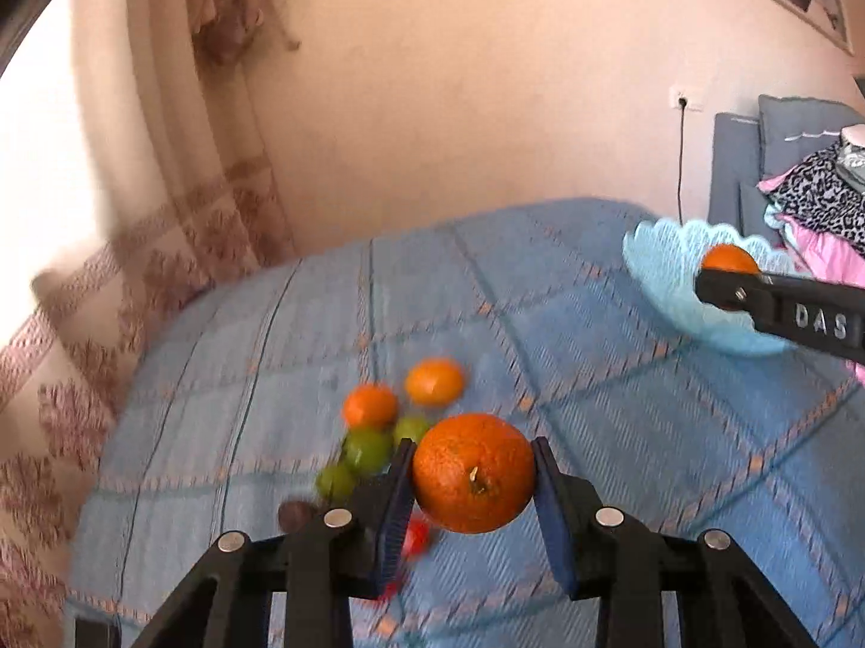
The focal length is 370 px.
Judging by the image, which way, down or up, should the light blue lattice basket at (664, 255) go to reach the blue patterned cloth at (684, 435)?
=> down
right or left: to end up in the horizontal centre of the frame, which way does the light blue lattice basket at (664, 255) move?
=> left
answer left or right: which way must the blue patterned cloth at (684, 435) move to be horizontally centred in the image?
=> left
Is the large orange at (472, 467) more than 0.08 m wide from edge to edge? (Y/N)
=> N
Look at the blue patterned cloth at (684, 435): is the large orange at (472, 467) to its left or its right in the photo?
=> left
